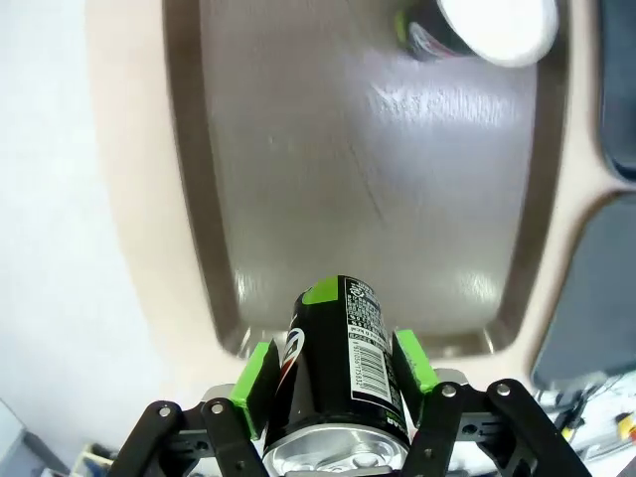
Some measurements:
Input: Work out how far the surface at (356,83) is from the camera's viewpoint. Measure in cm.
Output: 23.5 cm
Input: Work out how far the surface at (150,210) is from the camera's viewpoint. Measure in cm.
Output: 29.3 cm
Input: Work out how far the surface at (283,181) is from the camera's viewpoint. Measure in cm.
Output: 27.1 cm
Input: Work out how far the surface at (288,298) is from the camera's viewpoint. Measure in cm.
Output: 32.2 cm
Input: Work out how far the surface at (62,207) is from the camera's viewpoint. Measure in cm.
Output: 32.6 cm
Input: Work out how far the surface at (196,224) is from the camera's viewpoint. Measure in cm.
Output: 27.4 cm
